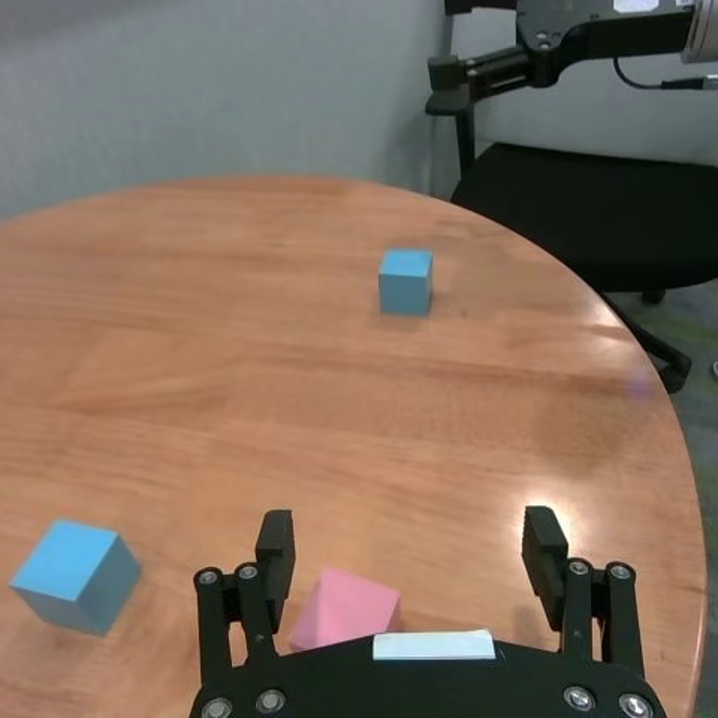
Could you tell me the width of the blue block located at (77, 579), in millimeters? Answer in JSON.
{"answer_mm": 41}
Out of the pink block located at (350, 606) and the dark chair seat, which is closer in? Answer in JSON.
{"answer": "pink block"}
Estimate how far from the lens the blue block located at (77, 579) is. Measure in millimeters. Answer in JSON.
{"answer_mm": 219}
